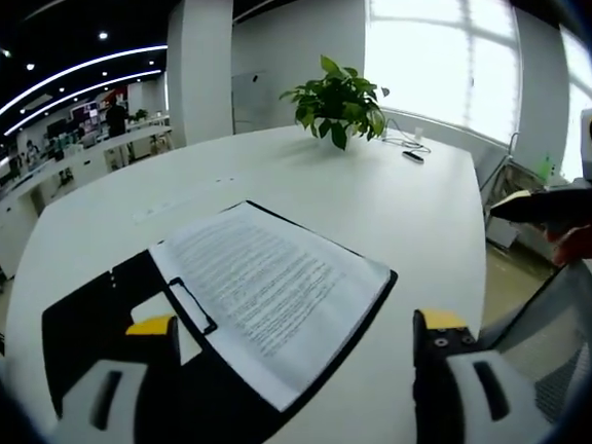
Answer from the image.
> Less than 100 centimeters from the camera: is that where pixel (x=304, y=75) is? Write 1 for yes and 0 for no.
0
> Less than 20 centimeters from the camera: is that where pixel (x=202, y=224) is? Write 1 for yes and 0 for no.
0
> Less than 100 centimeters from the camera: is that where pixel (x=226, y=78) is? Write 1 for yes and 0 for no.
0
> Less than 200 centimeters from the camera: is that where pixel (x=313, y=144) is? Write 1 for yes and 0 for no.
1
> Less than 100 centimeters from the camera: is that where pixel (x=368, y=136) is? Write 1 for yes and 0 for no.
1
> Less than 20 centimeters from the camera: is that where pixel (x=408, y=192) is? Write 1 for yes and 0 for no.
0
